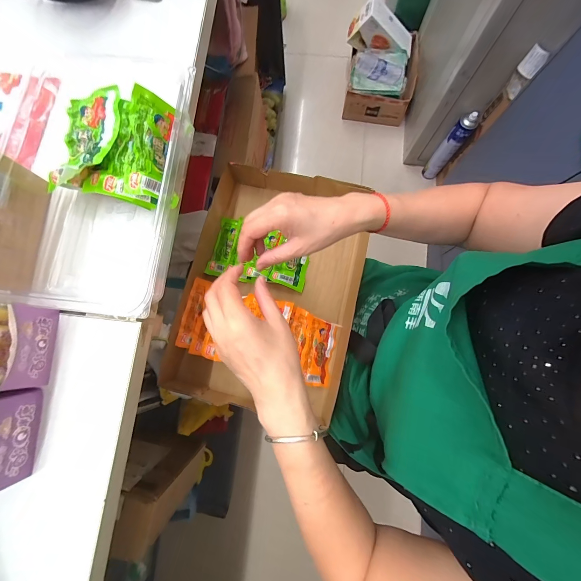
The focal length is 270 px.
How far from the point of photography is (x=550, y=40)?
76.3 cm

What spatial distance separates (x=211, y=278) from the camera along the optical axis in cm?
49.5

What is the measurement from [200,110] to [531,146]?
93.7 centimetres

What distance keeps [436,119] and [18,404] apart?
53.80 inches

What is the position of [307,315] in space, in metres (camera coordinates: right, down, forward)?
(0.030, 0.043, 0.465)

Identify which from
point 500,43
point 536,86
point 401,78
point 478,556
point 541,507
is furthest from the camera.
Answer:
point 401,78

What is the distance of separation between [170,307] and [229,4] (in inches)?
26.34

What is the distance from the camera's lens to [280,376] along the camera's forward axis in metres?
0.239

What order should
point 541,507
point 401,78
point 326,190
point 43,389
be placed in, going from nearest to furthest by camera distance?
point 541,507 → point 43,389 → point 326,190 → point 401,78

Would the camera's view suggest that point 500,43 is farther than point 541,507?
Yes

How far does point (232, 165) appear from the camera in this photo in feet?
1.639

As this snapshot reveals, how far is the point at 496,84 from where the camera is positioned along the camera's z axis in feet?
2.950

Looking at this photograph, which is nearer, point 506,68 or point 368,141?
point 506,68

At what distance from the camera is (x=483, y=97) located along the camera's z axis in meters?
0.942

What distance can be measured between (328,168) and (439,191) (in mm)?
1180

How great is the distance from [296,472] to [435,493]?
11.2cm

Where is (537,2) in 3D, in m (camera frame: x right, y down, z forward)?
(0.614, -0.715, 0.667)

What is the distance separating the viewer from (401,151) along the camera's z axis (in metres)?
1.307

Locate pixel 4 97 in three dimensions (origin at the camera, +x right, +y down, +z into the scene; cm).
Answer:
(-36.1, -24.3, 33.8)

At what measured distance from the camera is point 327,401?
460 millimetres

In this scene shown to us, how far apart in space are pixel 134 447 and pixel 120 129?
52.7 centimetres

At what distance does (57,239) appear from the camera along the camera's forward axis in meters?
0.305

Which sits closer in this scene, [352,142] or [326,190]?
[326,190]
